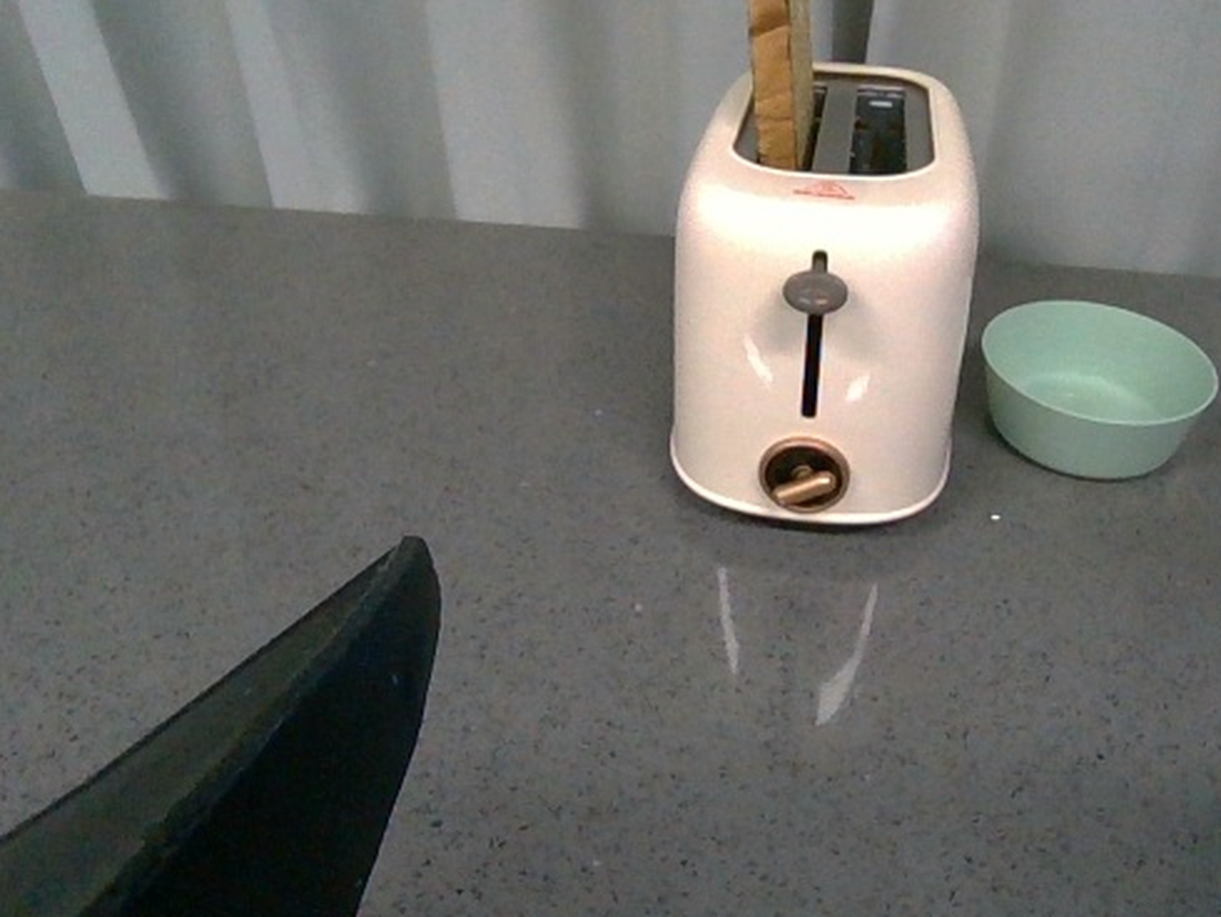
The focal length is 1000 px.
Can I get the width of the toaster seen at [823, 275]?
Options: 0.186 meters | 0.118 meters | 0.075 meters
0.118 meters
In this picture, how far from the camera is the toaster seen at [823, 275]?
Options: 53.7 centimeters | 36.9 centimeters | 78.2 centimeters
36.9 centimeters
